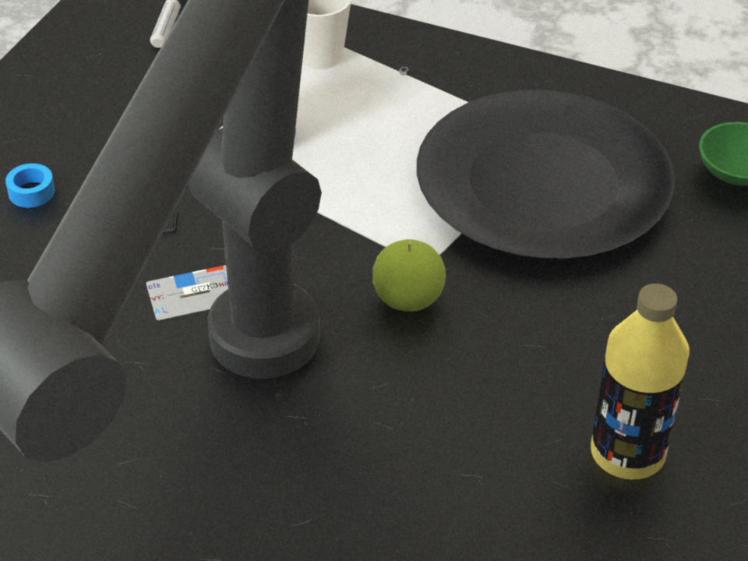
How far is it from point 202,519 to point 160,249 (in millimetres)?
335

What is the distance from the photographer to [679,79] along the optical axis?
3.077m

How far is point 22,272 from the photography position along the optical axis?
1474mm

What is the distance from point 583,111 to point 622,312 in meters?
0.287

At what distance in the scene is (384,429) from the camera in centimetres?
133.4

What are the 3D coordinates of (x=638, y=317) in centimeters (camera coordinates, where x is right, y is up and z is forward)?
(21.1, -2.9, 119.7)

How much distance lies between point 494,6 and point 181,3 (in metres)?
1.563

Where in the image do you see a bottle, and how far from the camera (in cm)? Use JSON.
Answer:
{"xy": [640, 387], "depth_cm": 121.2}

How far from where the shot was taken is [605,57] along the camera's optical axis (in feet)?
10.272

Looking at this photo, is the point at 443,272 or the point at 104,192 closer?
the point at 104,192

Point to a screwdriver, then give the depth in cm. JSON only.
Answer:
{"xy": [165, 22], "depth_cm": 173.7}

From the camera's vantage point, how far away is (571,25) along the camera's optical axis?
126.43 inches

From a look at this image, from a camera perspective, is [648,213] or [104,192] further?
[648,213]

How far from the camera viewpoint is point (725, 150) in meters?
1.599

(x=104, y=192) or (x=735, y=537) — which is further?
(x=735, y=537)

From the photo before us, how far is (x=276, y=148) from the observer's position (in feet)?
4.006

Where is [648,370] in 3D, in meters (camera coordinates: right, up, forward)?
(0.219, -0.072, 1.201)

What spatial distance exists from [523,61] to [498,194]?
0.240 m

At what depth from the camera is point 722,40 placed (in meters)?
3.173
